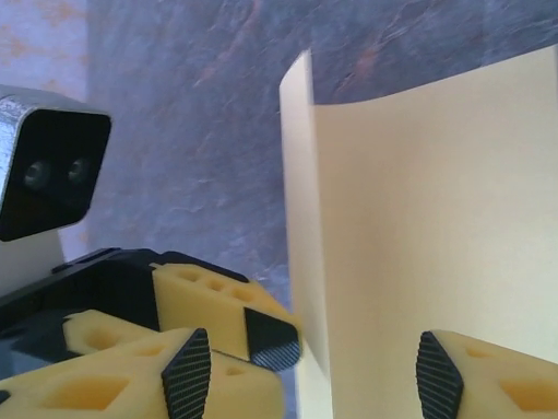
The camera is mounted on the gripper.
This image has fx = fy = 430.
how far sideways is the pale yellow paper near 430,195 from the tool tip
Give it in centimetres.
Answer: right: 4.9
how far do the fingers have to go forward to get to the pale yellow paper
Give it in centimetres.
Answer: 9.0
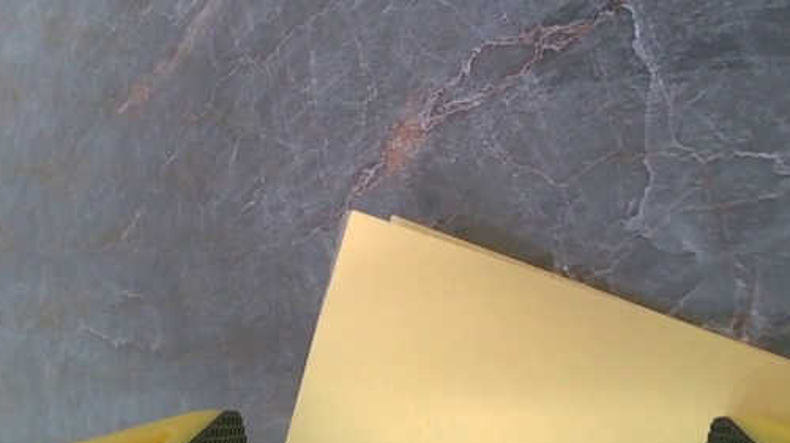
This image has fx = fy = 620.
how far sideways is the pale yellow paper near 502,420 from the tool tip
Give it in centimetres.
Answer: right: 0.5
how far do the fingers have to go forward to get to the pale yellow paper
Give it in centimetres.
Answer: 2.0
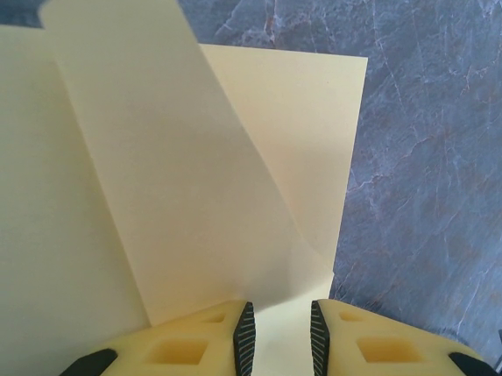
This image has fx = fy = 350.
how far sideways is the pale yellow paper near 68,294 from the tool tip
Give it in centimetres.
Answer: left: 3.9
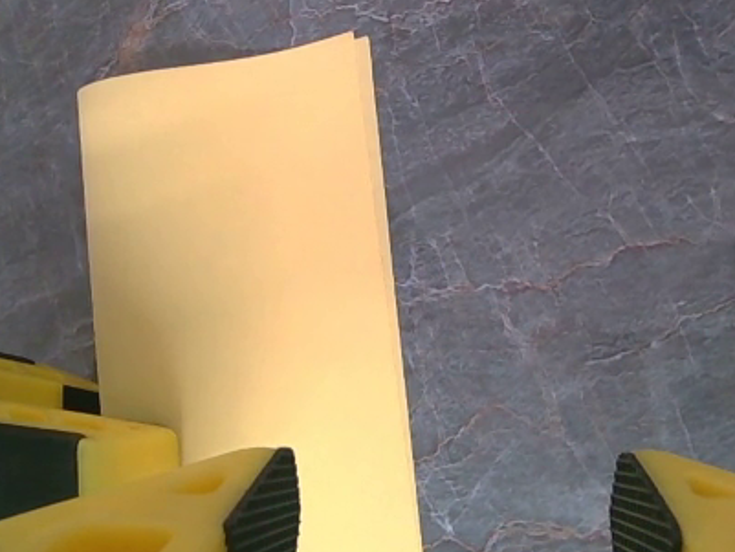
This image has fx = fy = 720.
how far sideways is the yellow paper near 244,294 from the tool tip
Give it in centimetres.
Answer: left: 5.7
